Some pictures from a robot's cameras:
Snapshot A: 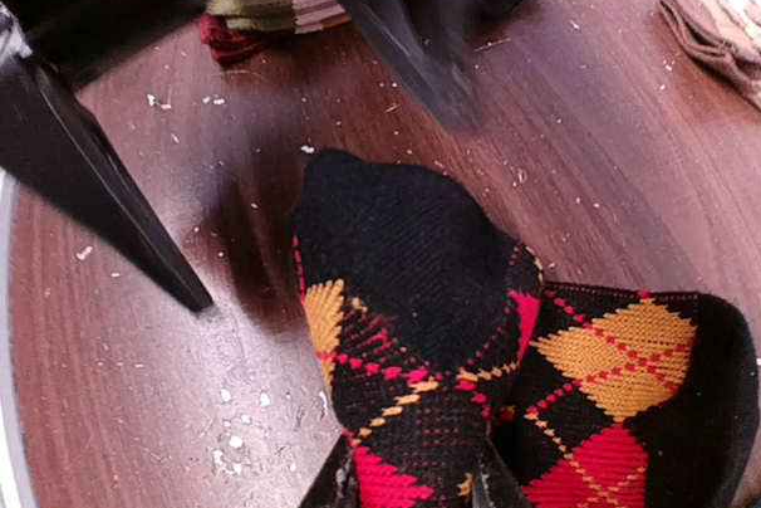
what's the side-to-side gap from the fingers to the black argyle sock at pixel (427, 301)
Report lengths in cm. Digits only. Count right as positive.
+0.2
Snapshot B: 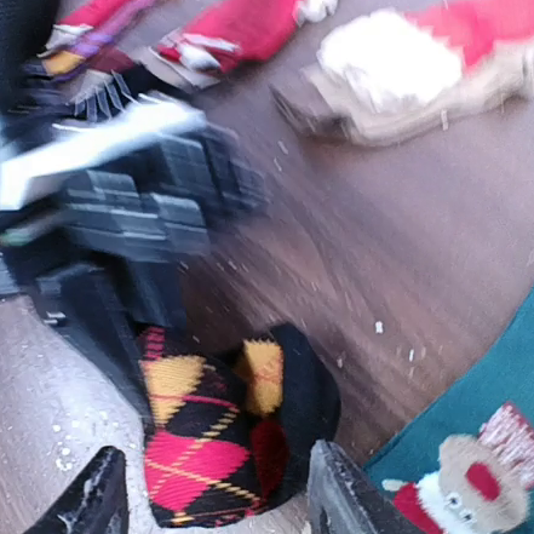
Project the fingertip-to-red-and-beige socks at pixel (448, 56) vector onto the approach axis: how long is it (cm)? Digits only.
21.1
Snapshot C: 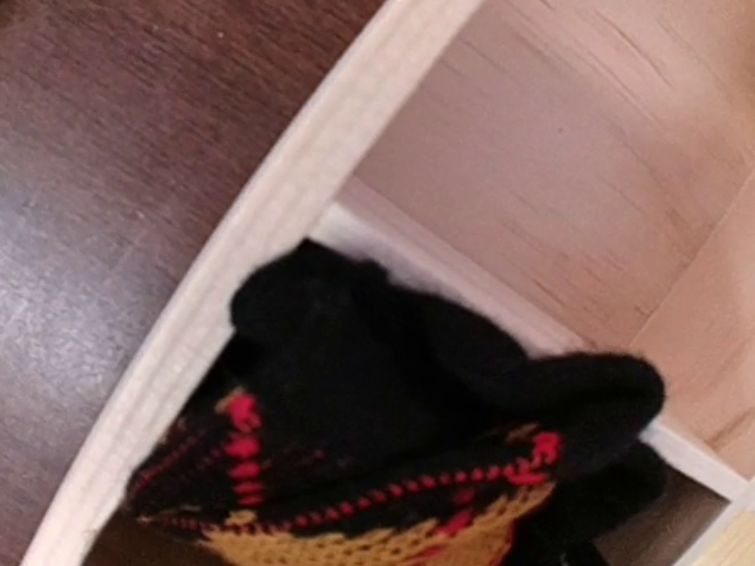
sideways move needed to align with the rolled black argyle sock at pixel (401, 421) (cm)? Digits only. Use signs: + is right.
-0.4
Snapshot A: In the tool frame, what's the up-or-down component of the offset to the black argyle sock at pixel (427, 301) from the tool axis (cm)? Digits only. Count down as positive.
-4.2
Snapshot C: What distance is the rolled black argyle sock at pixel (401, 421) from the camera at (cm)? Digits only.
5.1
